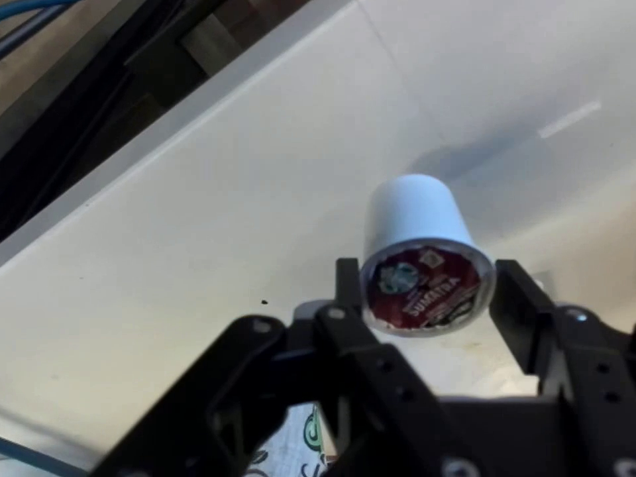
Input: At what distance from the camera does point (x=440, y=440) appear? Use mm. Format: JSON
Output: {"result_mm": 74}
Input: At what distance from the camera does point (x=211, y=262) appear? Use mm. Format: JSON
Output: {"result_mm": 248}
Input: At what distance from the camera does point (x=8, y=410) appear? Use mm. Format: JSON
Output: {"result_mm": 322}
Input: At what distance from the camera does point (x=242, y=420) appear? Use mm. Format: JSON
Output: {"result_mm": 101}
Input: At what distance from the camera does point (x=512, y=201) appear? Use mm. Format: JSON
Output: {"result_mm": 229}
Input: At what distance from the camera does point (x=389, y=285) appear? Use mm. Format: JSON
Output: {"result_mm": 165}
